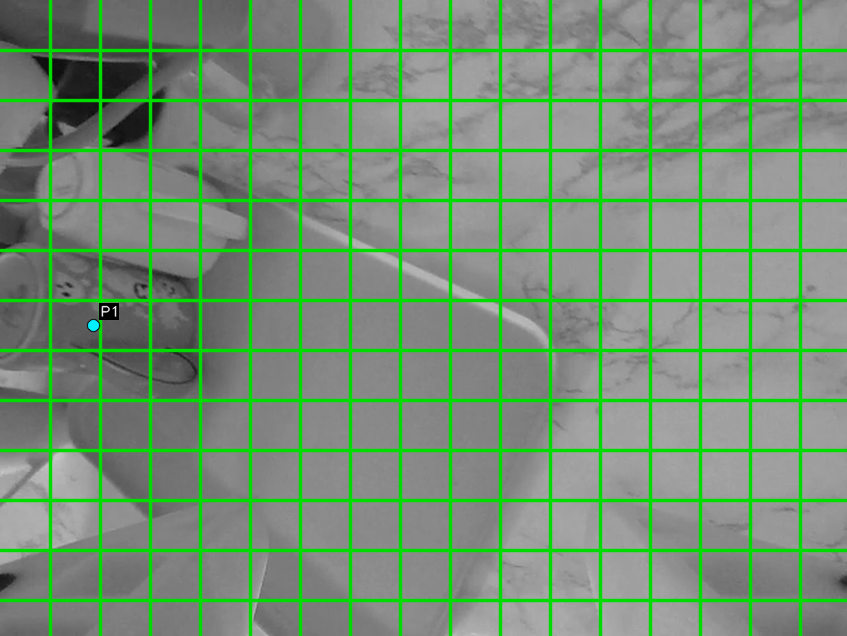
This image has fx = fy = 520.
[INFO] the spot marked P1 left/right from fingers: 0.227 metres to the left
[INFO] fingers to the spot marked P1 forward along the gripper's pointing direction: 0.245 metres
